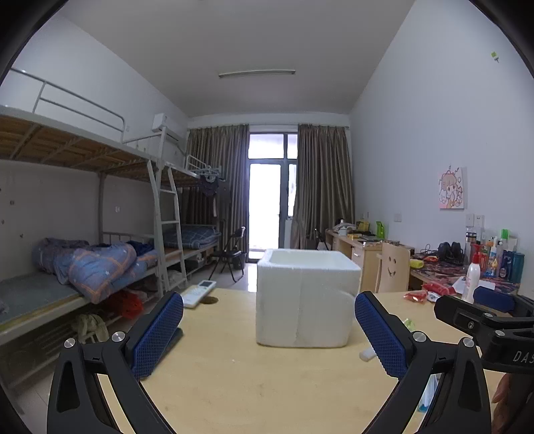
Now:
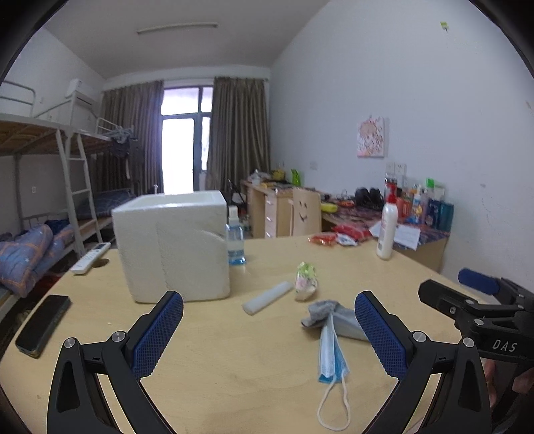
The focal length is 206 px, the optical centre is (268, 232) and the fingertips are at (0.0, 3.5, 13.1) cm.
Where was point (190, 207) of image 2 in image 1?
[333, 270]
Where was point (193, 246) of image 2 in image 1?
[330, 303]
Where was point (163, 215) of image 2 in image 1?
[309, 275]
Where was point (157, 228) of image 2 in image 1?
[301, 285]
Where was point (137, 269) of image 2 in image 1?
[273, 317]
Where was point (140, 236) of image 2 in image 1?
[286, 291]
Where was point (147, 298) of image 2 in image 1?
[273, 342]
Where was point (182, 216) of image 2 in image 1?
[326, 277]
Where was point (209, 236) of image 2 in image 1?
[344, 295]
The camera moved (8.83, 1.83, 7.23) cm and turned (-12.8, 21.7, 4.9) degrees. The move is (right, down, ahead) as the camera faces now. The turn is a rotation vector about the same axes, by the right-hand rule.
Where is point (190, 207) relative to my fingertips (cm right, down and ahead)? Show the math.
In image 1: (333, 270)
Lens distortion: too large to triangulate
Depth ~ 26.5 cm
Right of the camera ~ -10.6 cm
Down from the camera ~ -3.4 cm
From the fingertips = (right, down, depth) - fingertips = (-10.6, -3.4, 26.5) - (0.0, 3.5, 13.1) = (-10.6, -6.9, 13.4) cm
Would the fingertips close on that exact spot? no
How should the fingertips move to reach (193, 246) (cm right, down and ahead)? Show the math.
In image 1: (330, 303)
Lens distortion: too large to triangulate
Depth ~ 28.2 cm
Right of the camera ~ -10.8 cm
Down from the camera ~ 2.0 cm
From the fingertips = (right, down, depth) - fingertips = (-10.8, 2.0, 28.2) - (0.0, 3.5, 13.1) = (-10.8, -1.5, 15.1) cm
Would the fingertips close on that exact spot? no
